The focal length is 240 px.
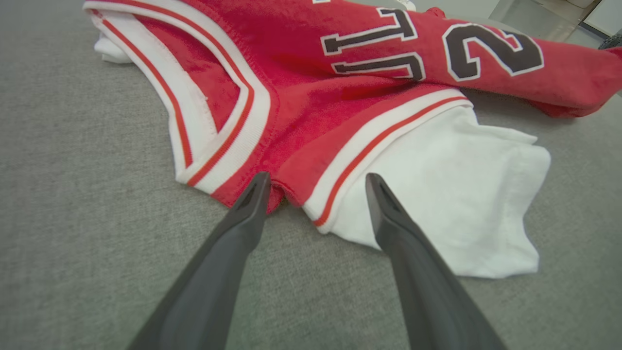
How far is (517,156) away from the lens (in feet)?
0.451

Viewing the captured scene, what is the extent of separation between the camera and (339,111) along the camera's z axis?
0.500ft

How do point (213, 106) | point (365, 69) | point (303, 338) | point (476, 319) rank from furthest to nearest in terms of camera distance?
1. point (365, 69)
2. point (213, 106)
3. point (303, 338)
4. point (476, 319)

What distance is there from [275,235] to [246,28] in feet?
0.433

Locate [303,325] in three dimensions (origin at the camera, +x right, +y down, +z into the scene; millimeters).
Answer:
(-3, 62, 91)

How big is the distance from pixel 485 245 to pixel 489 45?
135 millimetres

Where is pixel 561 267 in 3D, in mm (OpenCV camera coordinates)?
(147, 59, 130)

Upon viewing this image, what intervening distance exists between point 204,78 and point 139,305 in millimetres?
121

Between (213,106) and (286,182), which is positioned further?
(213,106)

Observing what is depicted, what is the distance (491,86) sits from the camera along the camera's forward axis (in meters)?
0.168

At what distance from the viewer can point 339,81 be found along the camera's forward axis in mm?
156

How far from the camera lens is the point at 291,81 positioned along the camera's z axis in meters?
0.160

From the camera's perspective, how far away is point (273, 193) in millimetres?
111

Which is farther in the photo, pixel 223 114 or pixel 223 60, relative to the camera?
pixel 223 60

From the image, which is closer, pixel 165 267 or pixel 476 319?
pixel 476 319

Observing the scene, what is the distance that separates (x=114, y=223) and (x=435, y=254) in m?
0.124

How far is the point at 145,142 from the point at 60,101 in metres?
0.063

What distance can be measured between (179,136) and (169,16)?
9.1 cm

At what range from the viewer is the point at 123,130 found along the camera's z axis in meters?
0.125

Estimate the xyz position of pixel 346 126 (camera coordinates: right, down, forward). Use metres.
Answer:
(0.021, -0.024, 0.135)

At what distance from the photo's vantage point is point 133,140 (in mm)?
122

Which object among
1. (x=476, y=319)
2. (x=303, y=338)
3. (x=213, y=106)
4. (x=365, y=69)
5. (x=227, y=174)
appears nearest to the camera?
(x=476, y=319)

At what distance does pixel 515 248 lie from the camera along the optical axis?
0.118 metres
